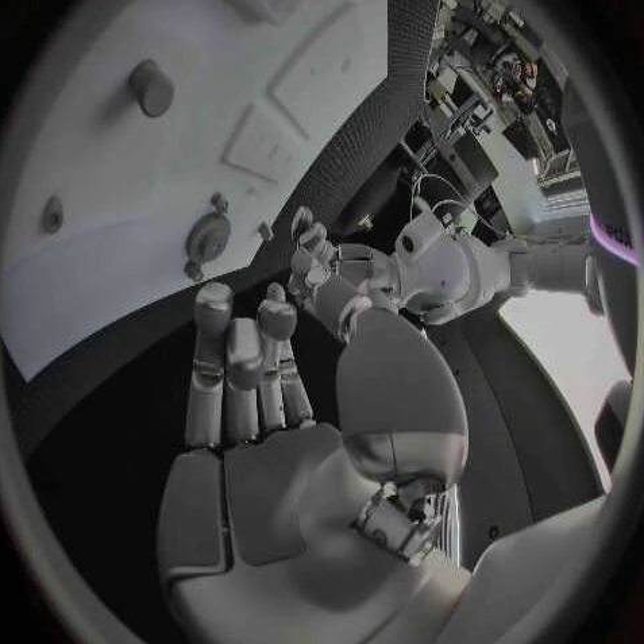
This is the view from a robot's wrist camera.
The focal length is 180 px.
Range to point [261, 138]? Tell me briefly.
It's 13.7 cm away.
Would you say point [172, 309] or point [338, 172] is farther from the camera? Tell me briefly.
That would be point [338, 172].
Tell me the distance between point [172, 309] and point [362, 212]. Tell me briefly.
Estimated: 151.4 cm.
Estimate the distance from the camera to point [315, 197]. Tell me briefly.
38.0 cm, roughly.
Need depth of point [186, 285] from the camera. Tell me briefly.
Point [186, 285] sits about 21.4 cm away.
i need the depth for point [362, 212]
Tell me briefly.
Its depth is about 141.7 cm.
